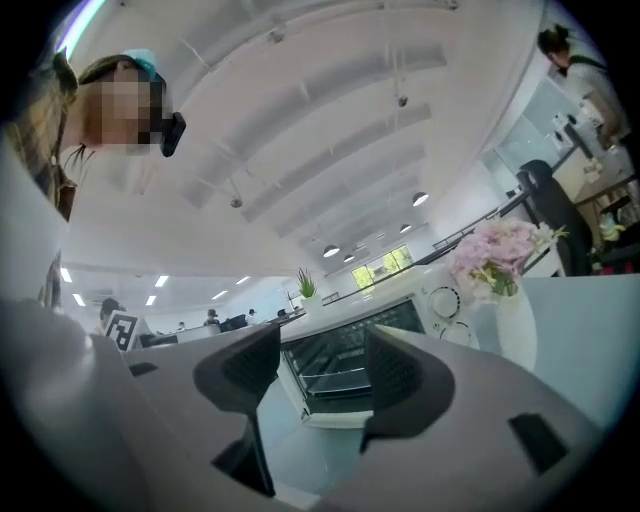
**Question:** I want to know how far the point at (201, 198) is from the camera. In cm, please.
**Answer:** Maybe 233.4 cm.

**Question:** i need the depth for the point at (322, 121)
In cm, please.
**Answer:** The camera is 211.2 cm from the point at (322, 121).

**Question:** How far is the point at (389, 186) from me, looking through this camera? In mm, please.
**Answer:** It's about 4000 mm away.

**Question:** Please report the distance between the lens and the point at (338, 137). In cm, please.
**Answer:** That's 250.2 cm.

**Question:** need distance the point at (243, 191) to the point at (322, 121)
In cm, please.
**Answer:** Around 200.3 cm, point to point.

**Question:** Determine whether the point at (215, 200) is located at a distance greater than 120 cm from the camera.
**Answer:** Yes

